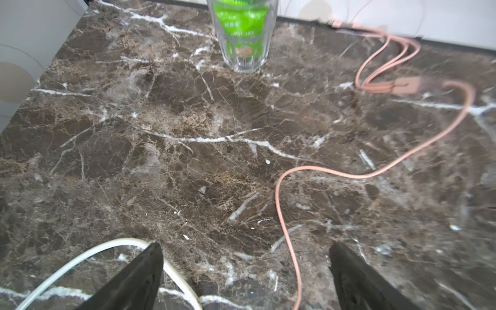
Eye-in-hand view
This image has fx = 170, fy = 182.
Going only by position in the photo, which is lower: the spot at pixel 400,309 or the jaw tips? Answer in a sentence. The spot at pixel 400,309 is lower in the photo.
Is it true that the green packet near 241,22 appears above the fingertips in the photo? Yes.
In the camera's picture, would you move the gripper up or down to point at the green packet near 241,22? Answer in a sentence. Seen from the hand camera, aiming at the green packet near 241,22 calls for a shift up.
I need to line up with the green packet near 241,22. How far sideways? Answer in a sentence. Measured sideways from the fingers, the position of the green packet near 241,22 is 0.4 centimetres to the left.
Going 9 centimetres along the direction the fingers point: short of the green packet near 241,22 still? yes
